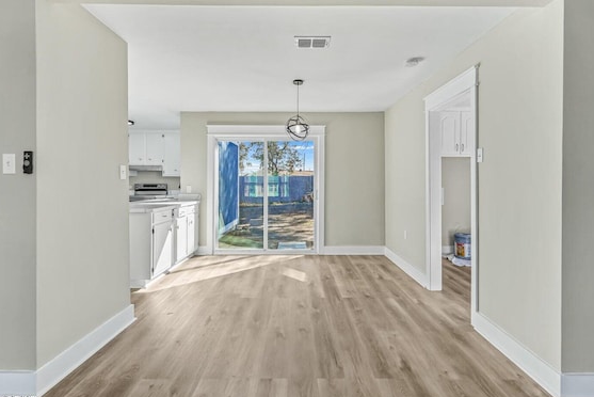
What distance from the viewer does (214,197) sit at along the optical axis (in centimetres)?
599

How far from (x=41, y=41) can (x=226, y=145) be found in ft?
13.3

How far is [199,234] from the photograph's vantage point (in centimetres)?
602

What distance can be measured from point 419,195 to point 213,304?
8.87 feet

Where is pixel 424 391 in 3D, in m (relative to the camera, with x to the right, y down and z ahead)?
(0.76, 1.14, 2.10)

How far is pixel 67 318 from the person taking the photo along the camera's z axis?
233cm

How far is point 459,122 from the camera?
5.39 m

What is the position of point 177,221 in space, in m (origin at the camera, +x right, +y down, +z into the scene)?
(-1.65, 0.32, 4.93)

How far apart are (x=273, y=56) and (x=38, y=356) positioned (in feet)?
9.39

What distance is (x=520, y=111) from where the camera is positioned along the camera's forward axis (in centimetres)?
239

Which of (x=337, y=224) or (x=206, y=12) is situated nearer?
(x=206, y=12)

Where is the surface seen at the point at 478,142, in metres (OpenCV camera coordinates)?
(1.53, -0.47, 2.96)

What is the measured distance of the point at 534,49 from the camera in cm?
225

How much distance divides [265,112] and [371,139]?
1.87m

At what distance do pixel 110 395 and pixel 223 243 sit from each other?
406 centimetres

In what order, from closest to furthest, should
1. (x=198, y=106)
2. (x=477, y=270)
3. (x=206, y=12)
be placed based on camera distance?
1. (x=206, y=12)
2. (x=477, y=270)
3. (x=198, y=106)

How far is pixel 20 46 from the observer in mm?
2036

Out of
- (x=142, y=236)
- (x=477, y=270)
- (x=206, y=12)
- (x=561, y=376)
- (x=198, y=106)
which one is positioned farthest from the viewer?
(x=198, y=106)

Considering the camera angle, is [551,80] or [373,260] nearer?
[551,80]

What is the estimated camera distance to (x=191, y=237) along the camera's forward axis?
560 cm

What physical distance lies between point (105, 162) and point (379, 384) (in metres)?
2.52

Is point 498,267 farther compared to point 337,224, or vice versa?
point 337,224

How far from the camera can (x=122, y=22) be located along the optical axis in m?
2.68
